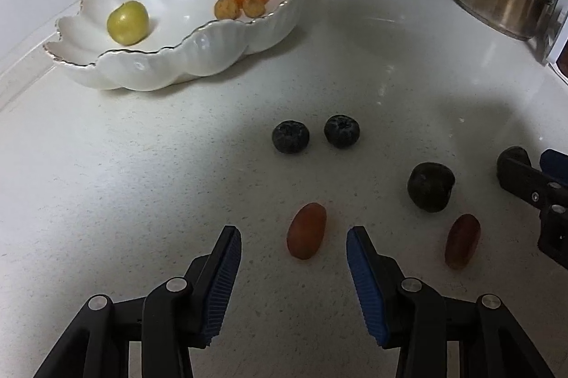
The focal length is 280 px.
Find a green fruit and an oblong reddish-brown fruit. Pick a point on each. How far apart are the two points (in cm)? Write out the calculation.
Green fruit: pixel (129, 20), depth ~ 21.8 cm
Oblong reddish-brown fruit: pixel (305, 234), depth ~ 13.2 cm
Gap in the image plane ~ 24.6 cm
Depth gap = 21.8 - 13.2 = 8.6 cm
Straight-line distance = sqrt(gap in the image plane**2 + depth gap**2) = sqrt(24.6**2 + 8.6**2) = 26.1 cm
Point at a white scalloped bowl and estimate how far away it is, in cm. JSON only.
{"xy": [187, 45], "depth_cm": 14.1}
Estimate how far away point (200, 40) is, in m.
0.141
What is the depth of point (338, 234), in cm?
14.4
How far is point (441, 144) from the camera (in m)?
0.176
